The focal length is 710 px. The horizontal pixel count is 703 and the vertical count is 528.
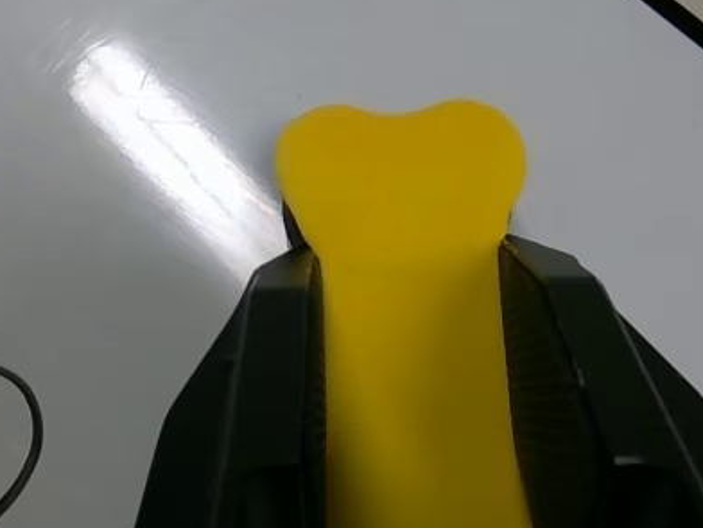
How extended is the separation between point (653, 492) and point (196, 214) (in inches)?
3.20

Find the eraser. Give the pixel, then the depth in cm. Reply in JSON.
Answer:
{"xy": [402, 311], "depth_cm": 9.3}

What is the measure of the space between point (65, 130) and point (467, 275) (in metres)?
0.074

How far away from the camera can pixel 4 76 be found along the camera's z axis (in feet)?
0.401

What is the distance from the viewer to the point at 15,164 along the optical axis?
11.9cm

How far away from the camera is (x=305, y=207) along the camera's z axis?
0.317 feet

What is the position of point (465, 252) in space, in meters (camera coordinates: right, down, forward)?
(0.015, -0.002, 0.095)

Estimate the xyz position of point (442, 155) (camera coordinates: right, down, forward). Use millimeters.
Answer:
(13, -15, 100)

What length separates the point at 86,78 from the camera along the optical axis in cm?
12.3

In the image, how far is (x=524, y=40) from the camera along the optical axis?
13.0 centimetres

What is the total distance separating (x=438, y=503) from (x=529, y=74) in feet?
0.259

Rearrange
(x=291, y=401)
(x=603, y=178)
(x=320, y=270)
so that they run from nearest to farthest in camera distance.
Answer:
(x=291, y=401) < (x=320, y=270) < (x=603, y=178)

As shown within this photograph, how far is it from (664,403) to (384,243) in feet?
0.133

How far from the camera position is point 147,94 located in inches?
4.86

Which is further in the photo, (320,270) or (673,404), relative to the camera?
(320,270)

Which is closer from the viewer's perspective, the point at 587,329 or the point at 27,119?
the point at 587,329

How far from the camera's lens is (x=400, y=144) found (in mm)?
100

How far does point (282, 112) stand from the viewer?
0.125 m
